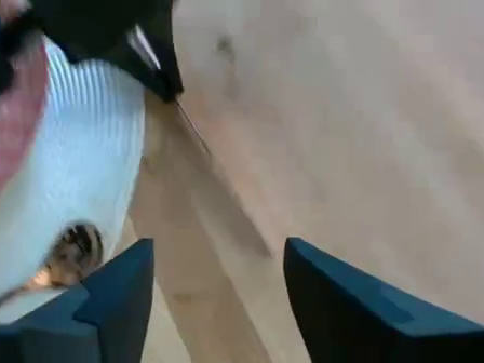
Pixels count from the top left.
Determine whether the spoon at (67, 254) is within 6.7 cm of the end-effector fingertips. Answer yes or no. no
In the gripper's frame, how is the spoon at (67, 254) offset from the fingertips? 9.7 cm to the left / 6.8 cm down / 11.8 cm forward
